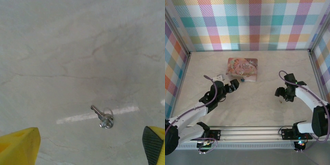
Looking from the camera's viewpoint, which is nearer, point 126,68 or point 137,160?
point 126,68

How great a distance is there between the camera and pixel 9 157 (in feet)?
0.206

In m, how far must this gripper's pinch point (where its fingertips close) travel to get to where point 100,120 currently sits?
0.052

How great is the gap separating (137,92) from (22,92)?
5.01 inches

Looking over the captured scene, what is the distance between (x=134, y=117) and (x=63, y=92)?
0.253 ft

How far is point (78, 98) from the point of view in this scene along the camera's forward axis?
5.58 inches

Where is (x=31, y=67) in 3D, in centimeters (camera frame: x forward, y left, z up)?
(14.7, 5.4, 1.6)

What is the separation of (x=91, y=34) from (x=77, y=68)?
34mm

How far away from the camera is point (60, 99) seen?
0.487ft

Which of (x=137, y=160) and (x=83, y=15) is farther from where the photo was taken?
(x=137, y=160)

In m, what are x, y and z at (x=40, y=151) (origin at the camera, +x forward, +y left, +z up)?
(0.182, 0.056, -0.092)

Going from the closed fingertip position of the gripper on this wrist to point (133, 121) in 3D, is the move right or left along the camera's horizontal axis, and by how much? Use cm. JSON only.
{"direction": "right", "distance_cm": 4.5}

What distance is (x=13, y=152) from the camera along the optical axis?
2.59 inches

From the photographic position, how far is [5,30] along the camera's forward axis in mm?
142

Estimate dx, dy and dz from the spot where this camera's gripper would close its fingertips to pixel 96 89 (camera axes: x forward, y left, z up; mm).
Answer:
(41, -7, 29)

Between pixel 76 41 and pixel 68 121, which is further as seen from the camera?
pixel 68 121

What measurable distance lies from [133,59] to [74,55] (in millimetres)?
54

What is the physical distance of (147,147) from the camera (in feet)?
0.275

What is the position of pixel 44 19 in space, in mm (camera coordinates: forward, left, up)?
(127, 36, 59)

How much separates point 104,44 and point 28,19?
7.7 cm

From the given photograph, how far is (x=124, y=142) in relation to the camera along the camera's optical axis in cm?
14.2

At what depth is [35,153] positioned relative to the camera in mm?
90

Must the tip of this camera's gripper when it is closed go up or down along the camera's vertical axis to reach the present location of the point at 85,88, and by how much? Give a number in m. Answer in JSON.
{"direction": "up", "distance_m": 0.029}

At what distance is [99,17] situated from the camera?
11.4 centimetres
